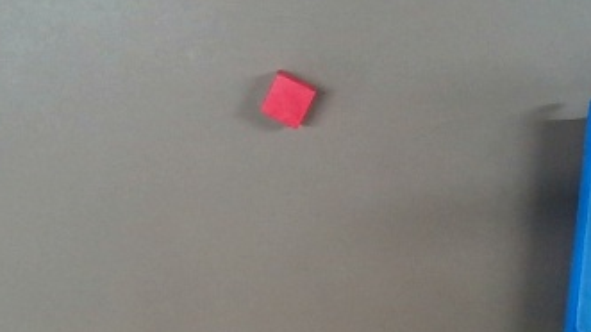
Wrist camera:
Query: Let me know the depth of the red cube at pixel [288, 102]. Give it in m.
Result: 0.562 meters
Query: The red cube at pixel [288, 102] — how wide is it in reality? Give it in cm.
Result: 3.5 centimeters
